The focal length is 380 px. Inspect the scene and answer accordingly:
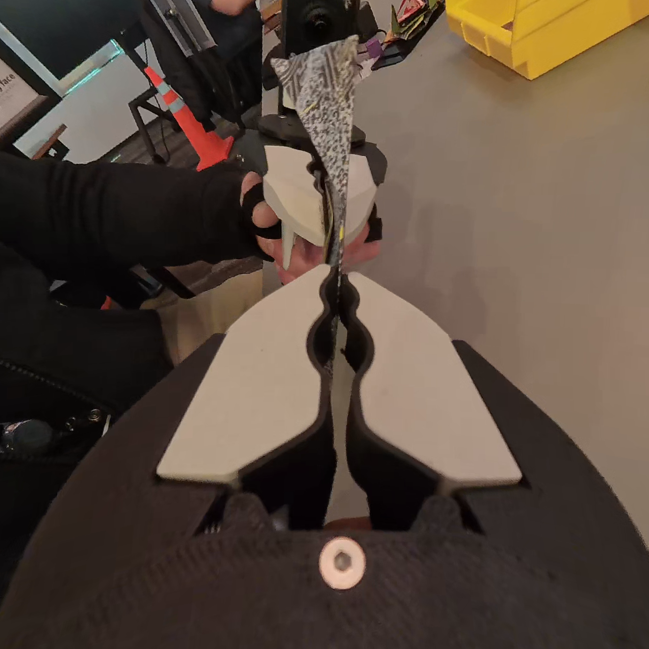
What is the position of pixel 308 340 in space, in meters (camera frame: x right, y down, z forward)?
(-0.004, 0.003, 0.094)

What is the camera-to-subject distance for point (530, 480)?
0.209ft

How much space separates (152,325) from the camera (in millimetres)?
431

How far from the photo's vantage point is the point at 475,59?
49.0cm

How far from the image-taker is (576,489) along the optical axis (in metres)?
0.062

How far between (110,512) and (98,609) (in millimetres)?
15

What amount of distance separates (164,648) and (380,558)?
2.6 centimetres

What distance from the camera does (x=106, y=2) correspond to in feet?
9.208

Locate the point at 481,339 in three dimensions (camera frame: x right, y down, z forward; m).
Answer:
(0.113, 0.009, 0.266)

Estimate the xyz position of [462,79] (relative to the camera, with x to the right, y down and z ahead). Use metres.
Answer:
(0.186, -0.331, 0.478)

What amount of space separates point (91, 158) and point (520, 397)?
553.4cm

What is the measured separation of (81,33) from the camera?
2.941 metres

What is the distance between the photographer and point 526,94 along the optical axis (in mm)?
393

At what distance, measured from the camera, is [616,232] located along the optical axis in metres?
0.256

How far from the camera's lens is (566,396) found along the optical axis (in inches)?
8.64

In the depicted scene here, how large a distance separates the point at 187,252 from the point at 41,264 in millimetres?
161

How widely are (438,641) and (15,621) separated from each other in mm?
51
